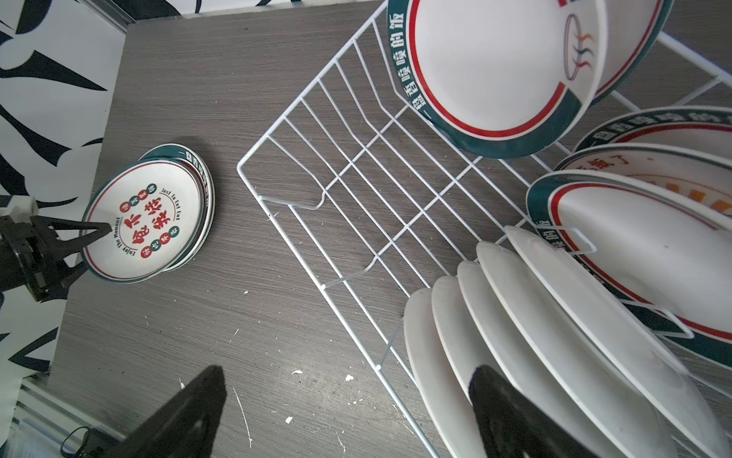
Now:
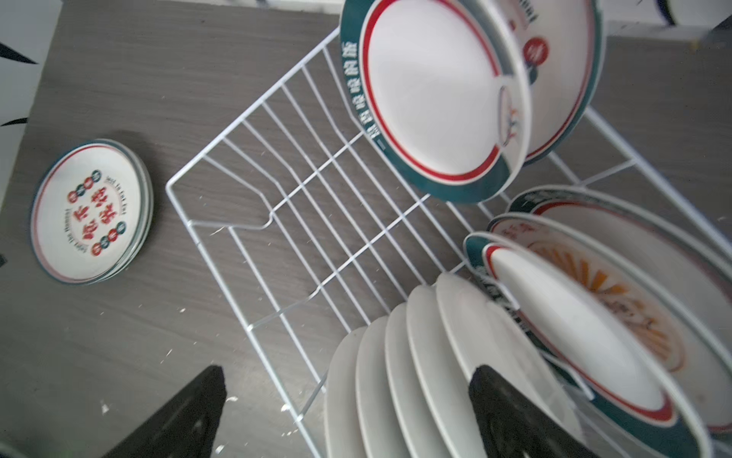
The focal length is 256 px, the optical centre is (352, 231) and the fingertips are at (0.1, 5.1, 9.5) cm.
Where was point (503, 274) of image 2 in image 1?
[571, 220]
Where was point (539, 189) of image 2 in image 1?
[615, 121]
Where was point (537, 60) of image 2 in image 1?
out of view
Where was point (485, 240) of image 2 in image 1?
[558, 181]
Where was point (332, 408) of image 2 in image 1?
[416, 357]
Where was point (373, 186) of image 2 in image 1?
[422, 156]
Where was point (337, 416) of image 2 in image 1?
[422, 365]
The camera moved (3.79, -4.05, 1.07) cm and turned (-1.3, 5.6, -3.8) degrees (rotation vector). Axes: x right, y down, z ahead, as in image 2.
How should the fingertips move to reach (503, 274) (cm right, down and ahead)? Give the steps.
In image 1: (571, 220)
Lens distortion: small, but non-square pixels can throw off triangulation
Depth by eye ≈ 21.6 cm
Right of the camera ≈ 12.7 cm
Down from the camera ≈ 3.4 cm
From the fingertips = (right, down, depth) − fingertips = (12.7, 3.4, 21.6) − (0.1, 5.1, 9.5) = (12.6, -1.7, 12.1) cm
Would the fingertips close on that exact spot? no
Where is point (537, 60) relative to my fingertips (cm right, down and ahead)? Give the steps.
In image 1: out of view, so can't triangulate
Depth by eye ≈ 18.8 cm
Right of the camera ≈ 13.6 cm
Down from the camera ≈ -11.7 cm
From the fingertips = (right, down, depth) − fingertips = (13.6, -11.7, 18.8) − (0.1, 5.1, 9.5) = (13.5, -16.8, 9.3) cm
Would the fingertips close on that exact spot? no
